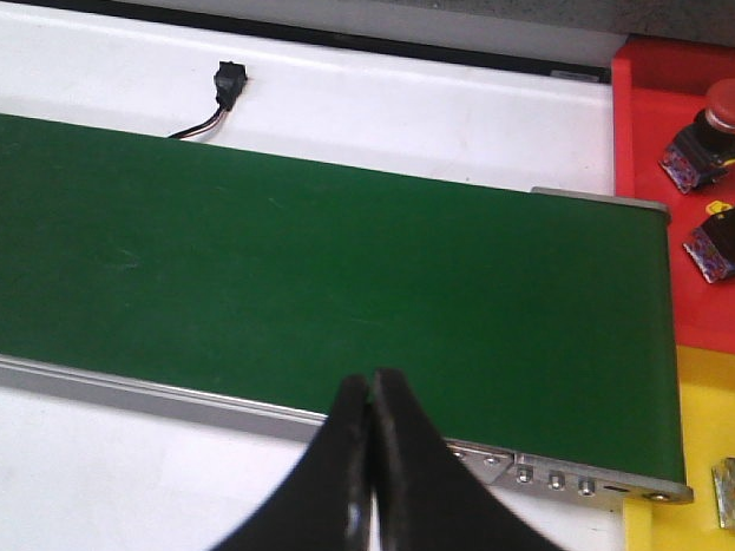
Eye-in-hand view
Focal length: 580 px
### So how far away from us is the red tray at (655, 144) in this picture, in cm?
It's about 43.8 centimeters away.

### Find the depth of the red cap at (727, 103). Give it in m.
It's about 0.357 meters away.

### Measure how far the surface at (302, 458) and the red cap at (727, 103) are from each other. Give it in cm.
Approximately 38.1 centimeters.

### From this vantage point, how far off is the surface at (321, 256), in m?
Roughly 0.317 meters from the viewpoint.

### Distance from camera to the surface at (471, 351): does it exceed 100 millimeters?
yes

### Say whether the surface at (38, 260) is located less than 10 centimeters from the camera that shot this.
no

